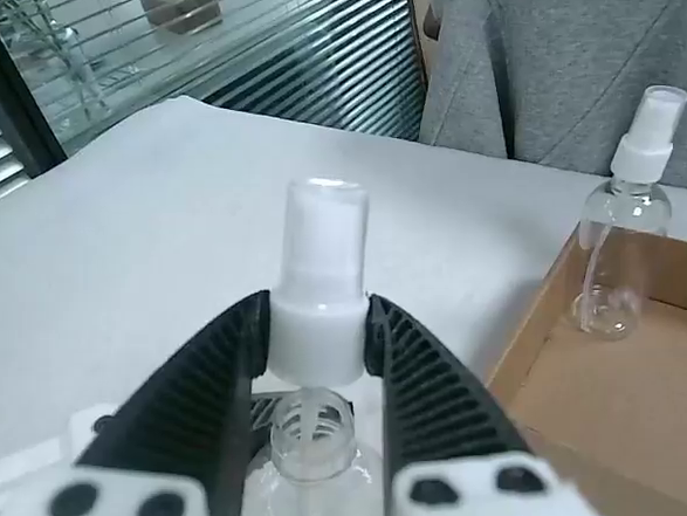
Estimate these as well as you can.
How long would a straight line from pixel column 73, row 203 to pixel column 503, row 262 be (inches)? I'd say 19.8 inches.
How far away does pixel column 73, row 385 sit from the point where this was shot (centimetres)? 39.1 centimetres from the camera.
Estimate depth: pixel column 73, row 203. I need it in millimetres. 632 millimetres or so.
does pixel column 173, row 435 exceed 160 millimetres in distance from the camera No.
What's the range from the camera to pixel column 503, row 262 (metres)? I'd estimate 0.409 metres.
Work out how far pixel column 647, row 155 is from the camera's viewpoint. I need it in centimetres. That's 26.0 centimetres.
